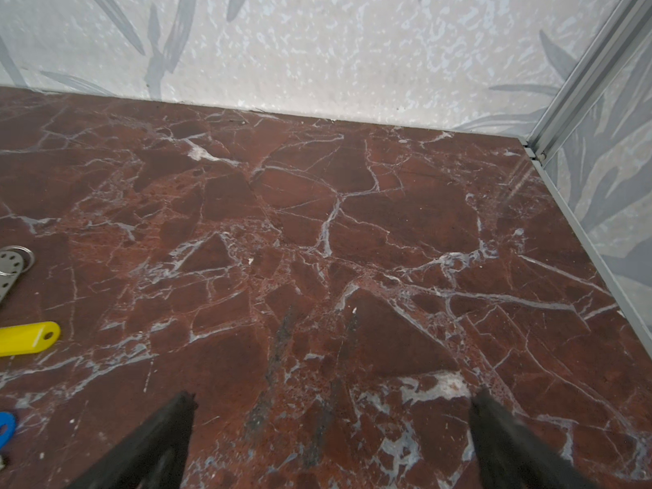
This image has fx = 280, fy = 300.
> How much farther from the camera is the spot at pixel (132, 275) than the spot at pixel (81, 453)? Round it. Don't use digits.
seven centimetres
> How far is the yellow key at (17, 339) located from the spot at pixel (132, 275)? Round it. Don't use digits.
eight centimetres
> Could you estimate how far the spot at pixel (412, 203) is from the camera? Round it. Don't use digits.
thirty-one centimetres
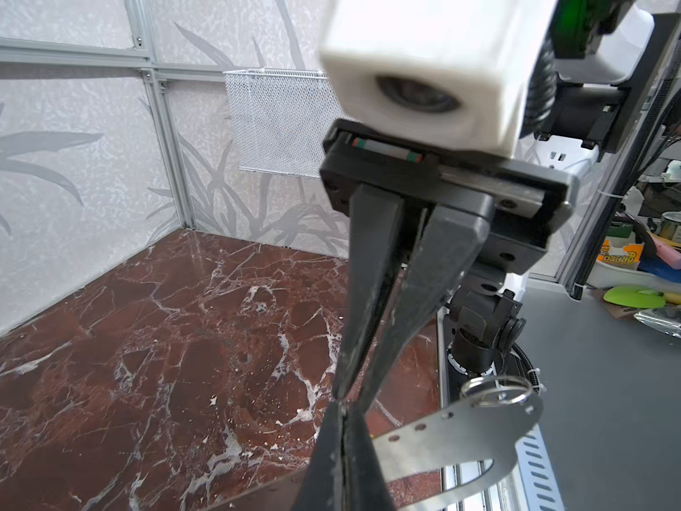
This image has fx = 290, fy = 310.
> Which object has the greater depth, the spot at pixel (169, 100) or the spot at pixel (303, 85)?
the spot at pixel (169, 100)
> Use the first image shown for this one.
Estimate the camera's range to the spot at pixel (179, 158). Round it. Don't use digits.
thirty-three centimetres
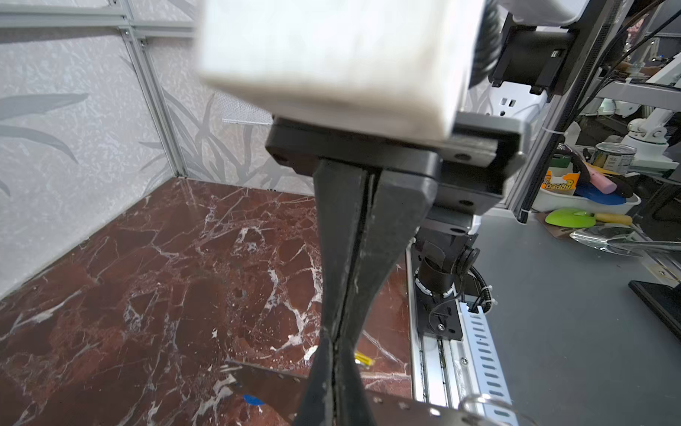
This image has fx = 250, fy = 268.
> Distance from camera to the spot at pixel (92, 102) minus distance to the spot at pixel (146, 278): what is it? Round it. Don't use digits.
nine centimetres
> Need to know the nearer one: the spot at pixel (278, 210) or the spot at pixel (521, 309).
the spot at pixel (521, 309)
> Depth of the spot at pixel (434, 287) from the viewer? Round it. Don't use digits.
forty-five centimetres
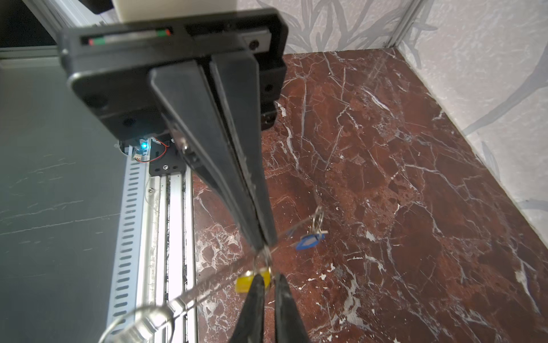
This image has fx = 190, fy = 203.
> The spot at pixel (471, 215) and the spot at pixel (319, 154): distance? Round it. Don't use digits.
thirty-five centimetres
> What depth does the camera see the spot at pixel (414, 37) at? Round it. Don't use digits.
sixty-five centimetres
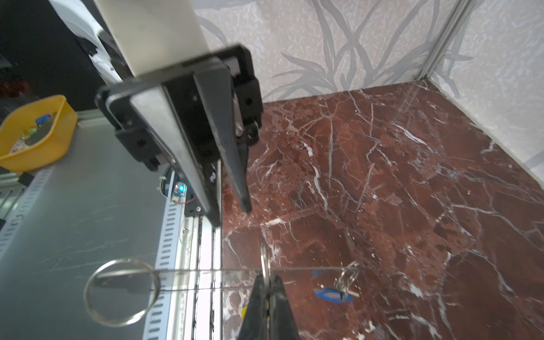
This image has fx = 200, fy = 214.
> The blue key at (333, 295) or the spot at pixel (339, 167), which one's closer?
the blue key at (333, 295)
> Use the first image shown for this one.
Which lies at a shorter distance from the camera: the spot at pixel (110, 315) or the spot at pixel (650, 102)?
the spot at pixel (110, 315)
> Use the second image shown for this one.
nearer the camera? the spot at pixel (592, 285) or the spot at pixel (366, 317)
the spot at pixel (366, 317)
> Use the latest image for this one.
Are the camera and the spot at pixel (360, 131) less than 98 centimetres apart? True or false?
true
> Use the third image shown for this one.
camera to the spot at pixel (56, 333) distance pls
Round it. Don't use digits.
thirty-nine centimetres
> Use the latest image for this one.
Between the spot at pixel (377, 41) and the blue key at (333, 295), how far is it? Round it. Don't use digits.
sixty-nine centimetres
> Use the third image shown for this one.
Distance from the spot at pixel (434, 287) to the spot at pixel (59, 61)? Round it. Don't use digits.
eighty-five centimetres
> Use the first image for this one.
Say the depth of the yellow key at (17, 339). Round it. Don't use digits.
twenty centimetres
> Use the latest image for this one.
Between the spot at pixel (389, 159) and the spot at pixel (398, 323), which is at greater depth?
the spot at pixel (389, 159)
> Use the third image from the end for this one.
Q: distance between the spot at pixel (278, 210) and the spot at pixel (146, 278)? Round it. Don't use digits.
thirty-one centimetres
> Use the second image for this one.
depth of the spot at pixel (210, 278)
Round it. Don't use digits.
sixty-four centimetres
